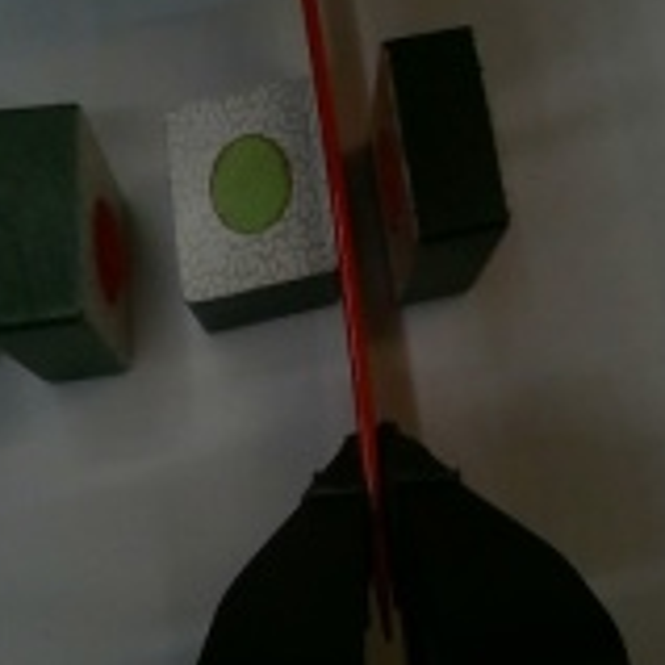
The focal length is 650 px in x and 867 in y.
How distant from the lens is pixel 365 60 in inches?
6.30

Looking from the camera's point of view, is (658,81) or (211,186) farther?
(658,81)

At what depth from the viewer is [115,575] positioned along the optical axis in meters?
0.140

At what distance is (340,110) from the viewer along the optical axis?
0.158 meters

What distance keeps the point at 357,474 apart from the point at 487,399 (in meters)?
0.041

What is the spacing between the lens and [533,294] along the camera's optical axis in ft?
0.488

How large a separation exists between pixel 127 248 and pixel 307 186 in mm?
47

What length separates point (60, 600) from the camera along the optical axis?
0.139m

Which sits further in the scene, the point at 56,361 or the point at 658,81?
the point at 658,81

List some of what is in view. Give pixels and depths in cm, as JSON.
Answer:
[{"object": "end block", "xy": [449, 165], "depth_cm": 11.9}]

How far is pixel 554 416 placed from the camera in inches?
5.65

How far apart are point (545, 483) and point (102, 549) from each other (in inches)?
3.88

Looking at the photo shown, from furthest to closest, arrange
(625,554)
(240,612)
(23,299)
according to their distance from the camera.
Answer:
(625,554) > (23,299) > (240,612)

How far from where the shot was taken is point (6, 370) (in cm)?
14.8

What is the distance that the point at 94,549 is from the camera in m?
0.141

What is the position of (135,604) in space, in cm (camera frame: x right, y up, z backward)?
(-4.3, -4.4, -13.8)

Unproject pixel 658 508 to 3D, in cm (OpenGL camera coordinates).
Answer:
(7.3, -2.9, -13.9)

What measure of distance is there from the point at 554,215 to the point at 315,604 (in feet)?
0.327
